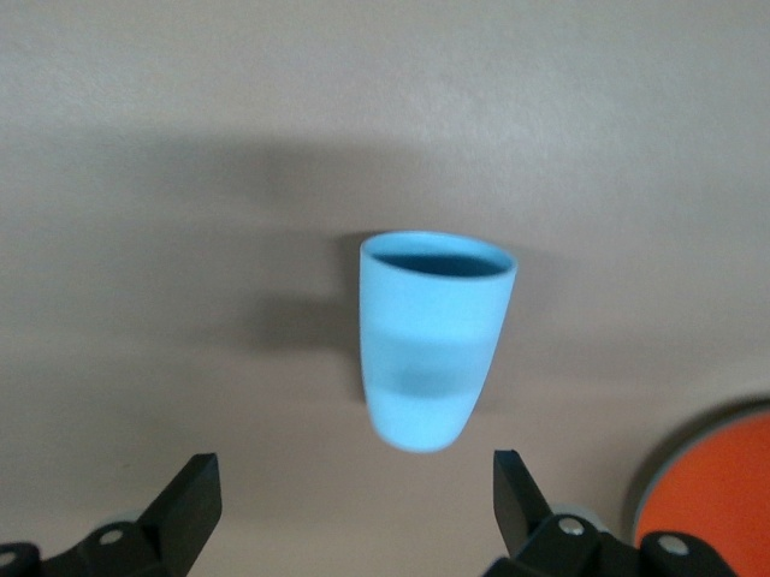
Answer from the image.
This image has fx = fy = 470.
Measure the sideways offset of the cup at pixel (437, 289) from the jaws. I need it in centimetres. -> 3.3 cm right
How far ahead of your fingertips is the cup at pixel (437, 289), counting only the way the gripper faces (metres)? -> 0.047 m
